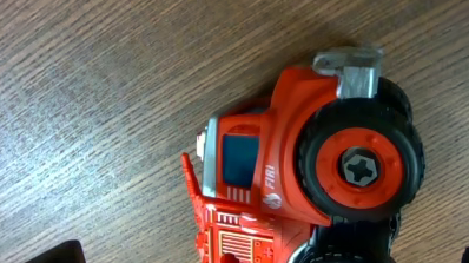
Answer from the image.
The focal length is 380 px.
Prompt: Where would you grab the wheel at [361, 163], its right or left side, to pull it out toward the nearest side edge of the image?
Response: Right.

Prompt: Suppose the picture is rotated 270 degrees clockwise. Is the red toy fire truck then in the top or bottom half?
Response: Top.

